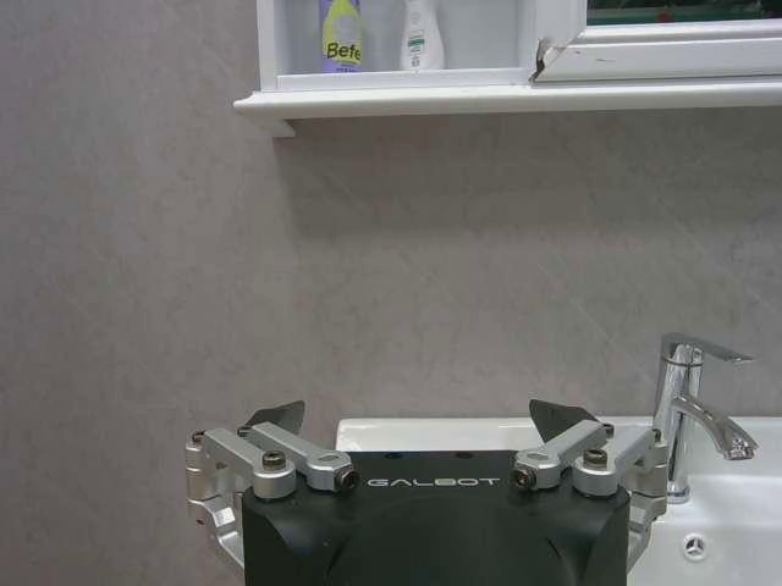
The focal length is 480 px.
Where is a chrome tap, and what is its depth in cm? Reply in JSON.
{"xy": [679, 408], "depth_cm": 51.2}
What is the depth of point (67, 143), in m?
0.600
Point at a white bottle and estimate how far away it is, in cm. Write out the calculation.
Position in the image: (422, 43)
Opposite edges: (405, 35), (440, 35)
Apparent span = 440 − 405 = 35 px
Actual span ≈ 3.7 cm
Depth = focal length × actual span / apparent span = 480 × 3.7 / 35 = 50.7 cm
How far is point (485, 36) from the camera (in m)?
0.563
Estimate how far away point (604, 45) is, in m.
0.451
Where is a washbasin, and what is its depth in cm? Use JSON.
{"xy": [721, 537], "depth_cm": 50.2}
